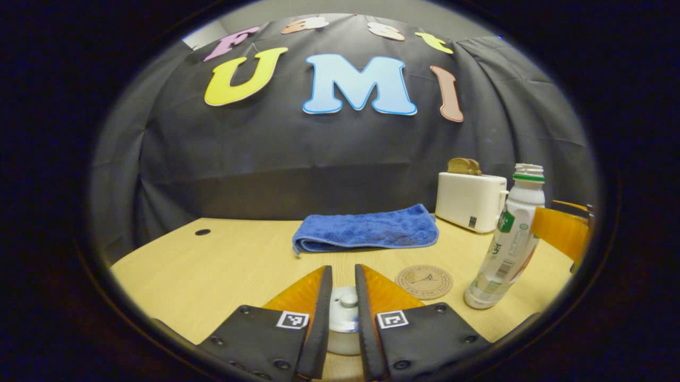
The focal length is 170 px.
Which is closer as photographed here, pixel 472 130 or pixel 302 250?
pixel 302 250

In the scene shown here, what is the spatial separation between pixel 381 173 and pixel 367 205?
132 millimetres

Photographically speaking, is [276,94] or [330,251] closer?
[330,251]

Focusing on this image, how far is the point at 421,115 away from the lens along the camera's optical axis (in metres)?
0.524

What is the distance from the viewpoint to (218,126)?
1.558 ft

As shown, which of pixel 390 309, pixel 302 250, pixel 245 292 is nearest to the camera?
pixel 390 309

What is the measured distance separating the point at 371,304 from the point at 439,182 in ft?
1.797

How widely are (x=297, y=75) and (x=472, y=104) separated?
77.4 centimetres

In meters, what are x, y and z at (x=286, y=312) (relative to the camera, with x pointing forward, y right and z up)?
(0.060, -0.028, -0.064)

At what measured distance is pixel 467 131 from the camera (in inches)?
21.57

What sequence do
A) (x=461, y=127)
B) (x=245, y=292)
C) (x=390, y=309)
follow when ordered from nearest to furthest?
(x=390, y=309) → (x=245, y=292) → (x=461, y=127)

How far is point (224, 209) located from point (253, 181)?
0.627 feet

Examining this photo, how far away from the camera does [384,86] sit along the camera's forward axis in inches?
19.34

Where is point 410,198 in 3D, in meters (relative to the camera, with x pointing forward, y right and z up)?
(0.599, 0.243, -0.015)

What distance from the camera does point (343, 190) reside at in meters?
0.580

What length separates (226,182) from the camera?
53.3cm

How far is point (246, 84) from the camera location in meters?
0.447

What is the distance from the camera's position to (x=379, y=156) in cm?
55.7

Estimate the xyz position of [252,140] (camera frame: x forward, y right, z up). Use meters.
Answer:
(0.515, -0.320, 0.215)

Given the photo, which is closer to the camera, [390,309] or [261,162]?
[390,309]

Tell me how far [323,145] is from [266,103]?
28.8cm

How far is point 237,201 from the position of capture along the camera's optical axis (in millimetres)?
558

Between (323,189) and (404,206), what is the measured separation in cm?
30.2
